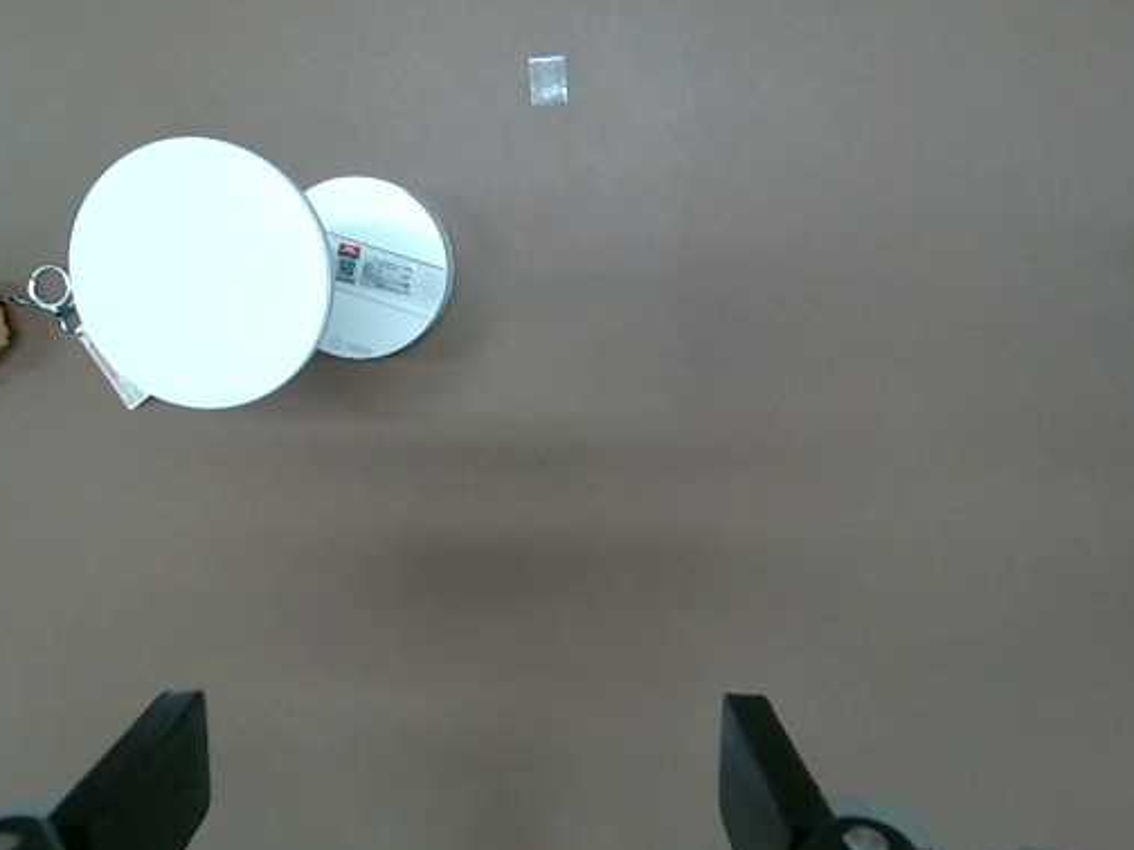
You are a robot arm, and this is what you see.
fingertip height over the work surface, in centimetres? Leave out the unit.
44

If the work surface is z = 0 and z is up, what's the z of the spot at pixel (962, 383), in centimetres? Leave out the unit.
0

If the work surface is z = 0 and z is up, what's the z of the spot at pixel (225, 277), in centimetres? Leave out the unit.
22

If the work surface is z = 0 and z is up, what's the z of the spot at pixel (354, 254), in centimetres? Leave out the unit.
3

